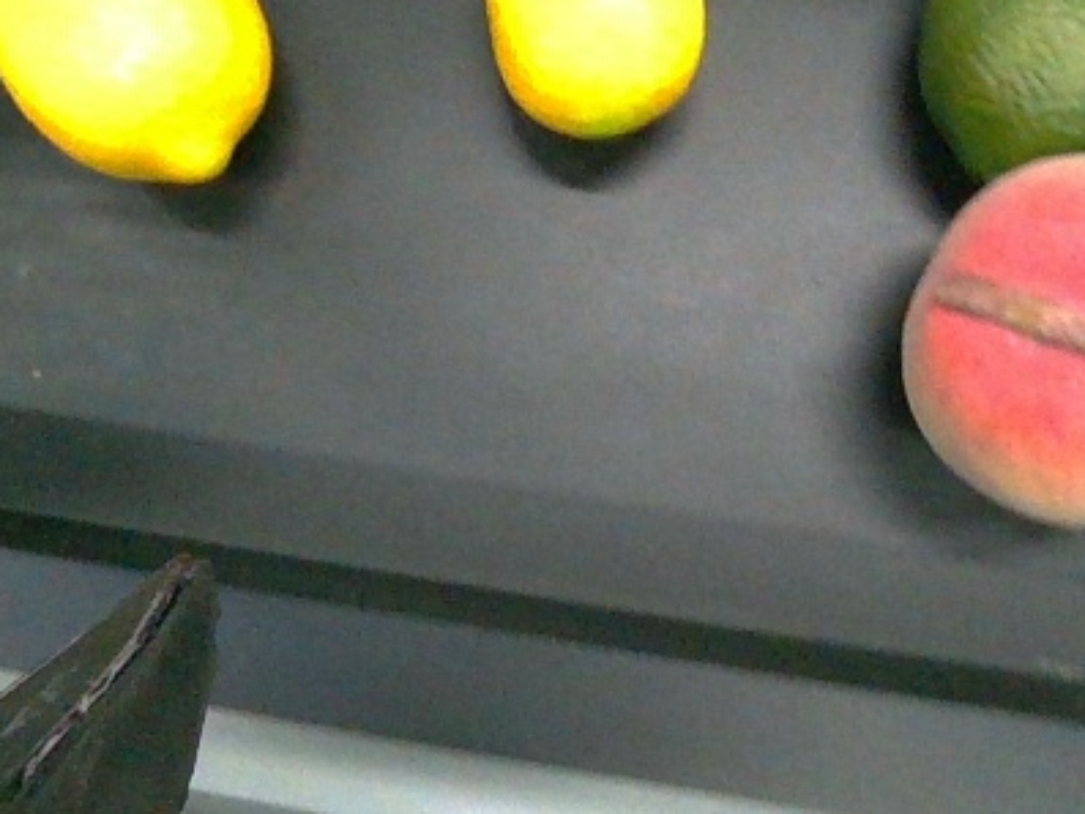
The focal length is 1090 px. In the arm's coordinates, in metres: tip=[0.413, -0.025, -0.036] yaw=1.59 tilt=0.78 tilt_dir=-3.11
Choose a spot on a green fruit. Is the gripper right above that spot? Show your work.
Green fruit: at (1048, 6)
Going straight down, the gripper lands at: (599, 621)
Gap right in the image ≈ 0.101 m
Gap up in the image ≈ 0.138 m
Image right, in the arm's axes = (cos(yaw), sin(yaw)) = (cos(1.59), sin(1.59)) = (-0.019, 1.000)
Image up, in the arm's axes = (-sin(yaw), cos(yaw)) = (-1.000, -0.019)
Move = gap right * image right + gap up * image up = 0.101 * (-0.019, 1.000) + 0.138 * (-1.000, -0.019) = (-0.140, 0.098) m
New position = tip + move = (0.413, -0.025) + (-0.140, 0.098) = (0.273, 0.073) m
Distance to move = sqrt((-0.140)^2 + 0.098^2) = 0.171 m
Lined up (within 0.02 m)? 0.171 >= 0.02, so no
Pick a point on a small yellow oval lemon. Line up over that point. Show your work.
Small yellow oval lemon: at (118, 25)
Going straight down, the gripper lands at: (599, 621)
Gap right in the image ≈ -0.113 m
Gap up in the image ≈ 0.132 m
Image right, in the arm's axes = (cos(yaw), sin(yaw)) = (cos(1.59), sin(1.59)) = (-0.019, 1.000)
Image up, in the arm's axes = (-sin(yaw), cos(yaw)) = (-1.000, -0.019)
Move = gap right * image right + gap up * image up = -0.113 * (-0.019, 1.000) + 0.132 * (-1.000, -0.019) = (-0.130, -0.116) m
New position = tip + move = (0.413, -0.025) + (-0.130, -0.116) = (0.283, -0.141) m
Distance to move = sqrt((-0.130)^2 + (-0.116)^2) = 0.174 m
Lined up to begin with (within 0.02 m)? 0.174 >= 0.02, so no
